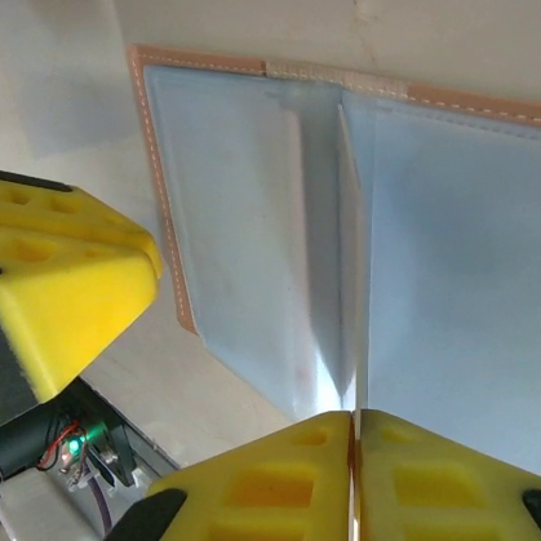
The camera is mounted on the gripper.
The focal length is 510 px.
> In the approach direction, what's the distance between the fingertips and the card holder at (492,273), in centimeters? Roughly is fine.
2
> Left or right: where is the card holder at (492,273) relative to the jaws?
right
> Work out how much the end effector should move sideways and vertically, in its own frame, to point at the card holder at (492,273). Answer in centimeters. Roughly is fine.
right: 3, up: 2
